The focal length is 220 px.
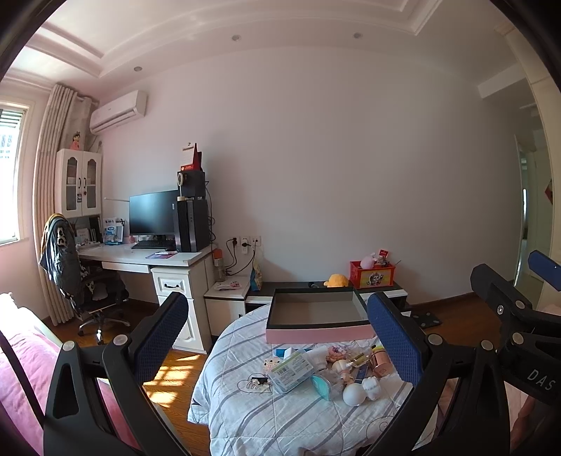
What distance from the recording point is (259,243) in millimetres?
1754

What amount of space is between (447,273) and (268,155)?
2.10 meters

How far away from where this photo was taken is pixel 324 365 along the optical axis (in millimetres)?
380

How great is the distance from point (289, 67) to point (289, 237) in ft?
5.14

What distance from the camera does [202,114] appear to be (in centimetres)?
167.5

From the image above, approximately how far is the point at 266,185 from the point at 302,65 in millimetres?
1224

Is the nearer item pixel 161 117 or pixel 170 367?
pixel 170 367

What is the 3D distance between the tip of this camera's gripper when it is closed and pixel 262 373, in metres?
0.38

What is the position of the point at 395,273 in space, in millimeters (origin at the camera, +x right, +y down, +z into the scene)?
(1079, 381, 1711)

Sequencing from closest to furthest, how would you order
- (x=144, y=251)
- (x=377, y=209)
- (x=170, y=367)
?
1. (x=170, y=367)
2. (x=144, y=251)
3. (x=377, y=209)

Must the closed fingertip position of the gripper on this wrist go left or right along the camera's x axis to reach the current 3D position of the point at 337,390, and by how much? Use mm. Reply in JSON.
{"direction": "right", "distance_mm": 111}

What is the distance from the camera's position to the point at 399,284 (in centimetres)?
171.9

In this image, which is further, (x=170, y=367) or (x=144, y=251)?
(x=144, y=251)

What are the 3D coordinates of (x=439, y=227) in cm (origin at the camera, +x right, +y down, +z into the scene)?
(157.0, -3.2, 163.5)

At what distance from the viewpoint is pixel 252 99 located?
5.359 feet

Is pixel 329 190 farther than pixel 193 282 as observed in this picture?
Yes

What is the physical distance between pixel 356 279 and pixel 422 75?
2274mm

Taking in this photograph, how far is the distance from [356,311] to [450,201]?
1.83 m

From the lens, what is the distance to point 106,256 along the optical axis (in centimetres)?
132.8

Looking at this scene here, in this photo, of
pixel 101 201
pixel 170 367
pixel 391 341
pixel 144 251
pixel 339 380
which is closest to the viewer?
pixel 391 341

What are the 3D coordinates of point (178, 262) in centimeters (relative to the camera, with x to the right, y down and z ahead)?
(-61.2, 19.9, 124.7)

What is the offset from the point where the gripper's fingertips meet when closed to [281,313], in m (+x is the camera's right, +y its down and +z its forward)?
(0.018, 0.227, 0.521)

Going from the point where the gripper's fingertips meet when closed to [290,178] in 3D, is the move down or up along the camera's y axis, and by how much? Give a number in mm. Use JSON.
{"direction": "up", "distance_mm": 458}

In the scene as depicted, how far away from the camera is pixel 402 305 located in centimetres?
134.2

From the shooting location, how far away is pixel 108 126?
5.540ft

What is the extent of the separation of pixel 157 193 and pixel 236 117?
93.4 centimetres

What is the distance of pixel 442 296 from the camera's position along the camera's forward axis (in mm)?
1704
